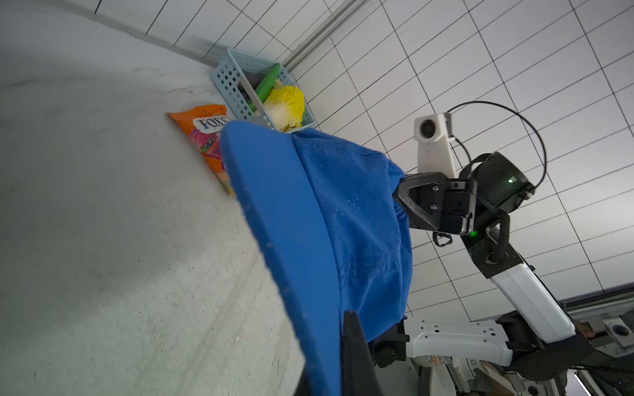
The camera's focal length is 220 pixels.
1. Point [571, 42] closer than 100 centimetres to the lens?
Yes.
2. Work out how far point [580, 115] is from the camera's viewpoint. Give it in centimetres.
55.2 centimetres.
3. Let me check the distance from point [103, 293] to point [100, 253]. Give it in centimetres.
4.1 centimetres.
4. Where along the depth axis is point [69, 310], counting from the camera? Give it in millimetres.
208 millimetres.
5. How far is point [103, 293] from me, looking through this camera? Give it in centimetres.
23.1 centimetres.
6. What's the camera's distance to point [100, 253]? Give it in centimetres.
24.2 centimetres.
